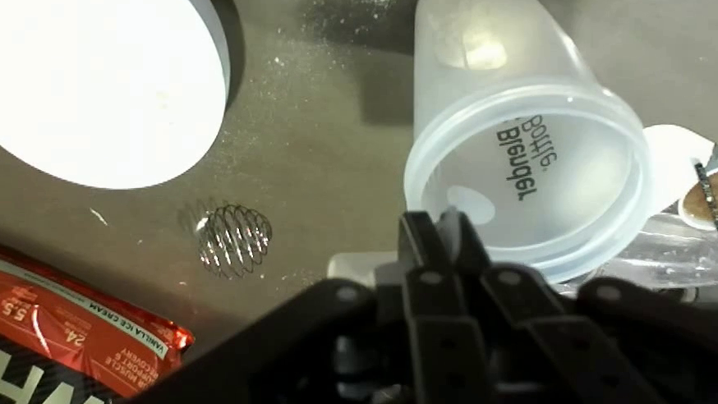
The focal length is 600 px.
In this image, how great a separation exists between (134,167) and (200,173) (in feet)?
0.27

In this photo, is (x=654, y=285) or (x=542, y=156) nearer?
(x=542, y=156)

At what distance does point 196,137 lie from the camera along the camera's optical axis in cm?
35.0

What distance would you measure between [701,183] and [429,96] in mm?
398

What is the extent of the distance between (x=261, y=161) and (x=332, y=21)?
0.12 m

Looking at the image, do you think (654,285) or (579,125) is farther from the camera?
(654,285)

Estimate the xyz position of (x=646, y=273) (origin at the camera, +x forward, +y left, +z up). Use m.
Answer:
(0.635, -0.294, -0.074)

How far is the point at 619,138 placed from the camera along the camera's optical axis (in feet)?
0.71

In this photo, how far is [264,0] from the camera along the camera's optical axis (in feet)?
1.21

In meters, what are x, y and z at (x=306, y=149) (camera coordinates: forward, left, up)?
(0.431, 0.038, 0.038)

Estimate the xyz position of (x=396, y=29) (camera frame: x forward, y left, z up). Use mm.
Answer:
(381, -23, 109)

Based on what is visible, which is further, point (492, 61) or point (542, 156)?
point (542, 156)

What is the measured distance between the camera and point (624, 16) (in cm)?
36.8

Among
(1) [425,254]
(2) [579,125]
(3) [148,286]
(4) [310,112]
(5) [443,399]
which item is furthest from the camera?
(3) [148,286]

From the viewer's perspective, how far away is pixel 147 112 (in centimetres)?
34.8

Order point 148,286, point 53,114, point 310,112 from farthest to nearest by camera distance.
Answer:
1. point 148,286
2. point 310,112
3. point 53,114

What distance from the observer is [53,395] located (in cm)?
43.3

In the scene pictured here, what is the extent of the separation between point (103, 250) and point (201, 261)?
0.08 meters

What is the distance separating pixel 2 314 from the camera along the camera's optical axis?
43.6 cm

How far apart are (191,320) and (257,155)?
0.609 feet

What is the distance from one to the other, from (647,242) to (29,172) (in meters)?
0.55

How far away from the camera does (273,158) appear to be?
1.428 feet

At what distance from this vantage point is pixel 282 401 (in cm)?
10.4
